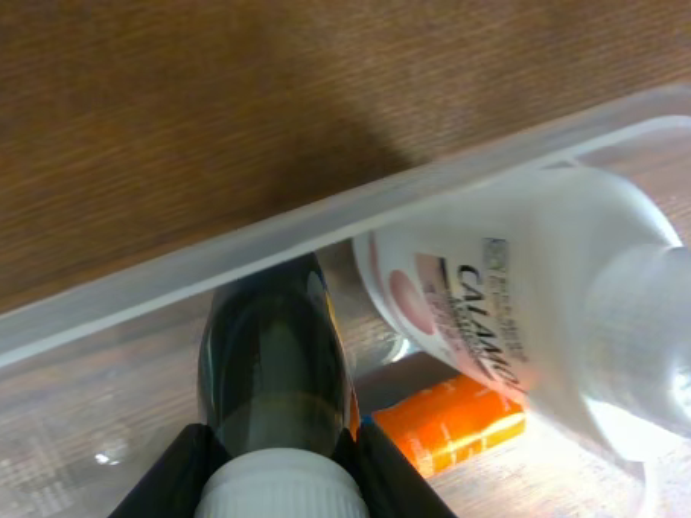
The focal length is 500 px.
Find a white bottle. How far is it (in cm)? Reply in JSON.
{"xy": [534, 282], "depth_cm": 9.1}
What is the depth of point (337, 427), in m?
0.088
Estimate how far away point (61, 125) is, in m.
0.158
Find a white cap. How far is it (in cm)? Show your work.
Location: (280, 497)
Edges: (201, 498), (359, 498)
Size in pixels = 359 - 201 = 158 px
Physical size: about 2.4 cm
Distance from the camera = focal length * physical size / size in pixels = 500 * 2.4 / 158 = 7.6 cm
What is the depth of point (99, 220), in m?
0.165
